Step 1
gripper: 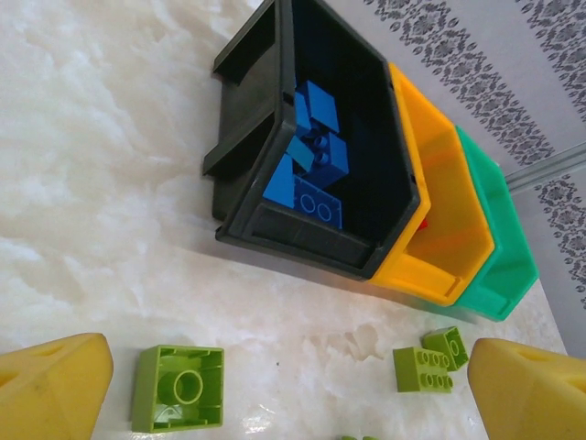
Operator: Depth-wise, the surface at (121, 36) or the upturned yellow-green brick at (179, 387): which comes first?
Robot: the upturned yellow-green brick at (179, 387)
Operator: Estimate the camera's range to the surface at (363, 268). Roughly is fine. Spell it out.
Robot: two hundred forty-one millimetres
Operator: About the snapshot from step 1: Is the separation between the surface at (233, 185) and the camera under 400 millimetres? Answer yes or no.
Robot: yes
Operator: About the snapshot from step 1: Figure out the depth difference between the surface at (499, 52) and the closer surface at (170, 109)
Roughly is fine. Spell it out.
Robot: three hundred twenty-four millimetres
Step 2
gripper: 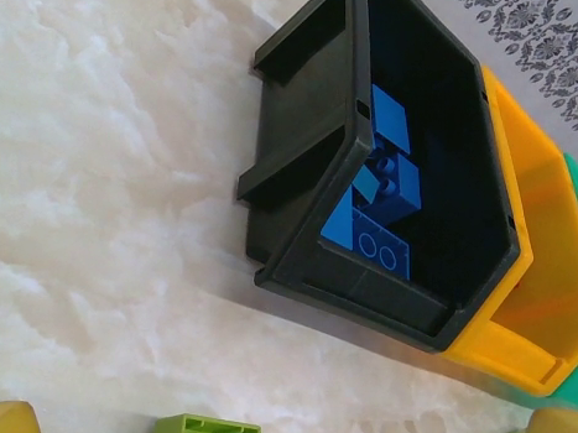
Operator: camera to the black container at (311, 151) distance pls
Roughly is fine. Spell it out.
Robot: one hundred ninety-six millimetres
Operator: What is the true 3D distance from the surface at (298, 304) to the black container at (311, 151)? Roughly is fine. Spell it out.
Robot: eighty millimetres
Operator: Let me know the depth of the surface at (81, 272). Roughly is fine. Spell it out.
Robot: one hundred sixty-nine millimetres
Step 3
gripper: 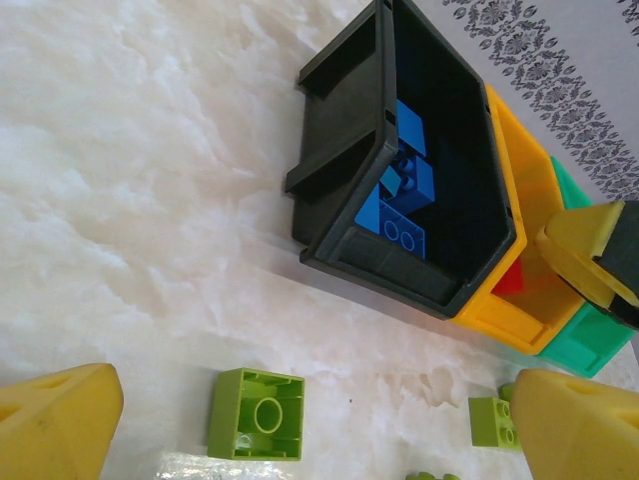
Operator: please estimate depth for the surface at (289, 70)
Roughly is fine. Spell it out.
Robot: two hundred seventy-three millimetres
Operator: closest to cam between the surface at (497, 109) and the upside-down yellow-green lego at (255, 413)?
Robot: the upside-down yellow-green lego at (255, 413)
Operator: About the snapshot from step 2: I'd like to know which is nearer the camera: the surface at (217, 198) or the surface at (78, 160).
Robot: the surface at (78, 160)
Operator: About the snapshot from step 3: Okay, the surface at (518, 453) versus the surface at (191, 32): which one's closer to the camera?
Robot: the surface at (191, 32)
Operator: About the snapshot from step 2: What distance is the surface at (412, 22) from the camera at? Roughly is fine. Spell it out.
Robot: two hundred eighty-two millimetres
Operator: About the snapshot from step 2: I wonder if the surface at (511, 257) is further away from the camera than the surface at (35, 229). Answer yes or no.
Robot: yes
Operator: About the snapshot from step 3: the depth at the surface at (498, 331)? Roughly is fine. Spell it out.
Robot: two hundred seventy-six millimetres
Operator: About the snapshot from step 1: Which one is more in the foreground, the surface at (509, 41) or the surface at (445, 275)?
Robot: the surface at (445, 275)
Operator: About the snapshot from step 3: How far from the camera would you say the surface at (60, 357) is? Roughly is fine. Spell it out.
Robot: one hundred thirty-three millimetres
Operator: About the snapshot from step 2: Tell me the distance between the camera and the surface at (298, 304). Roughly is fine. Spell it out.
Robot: two hundred thirty-six millimetres
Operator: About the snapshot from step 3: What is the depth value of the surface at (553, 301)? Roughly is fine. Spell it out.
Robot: three hundred ten millimetres
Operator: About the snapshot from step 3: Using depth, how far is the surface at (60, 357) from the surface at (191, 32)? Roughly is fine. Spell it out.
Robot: one hundred eighty-five millimetres
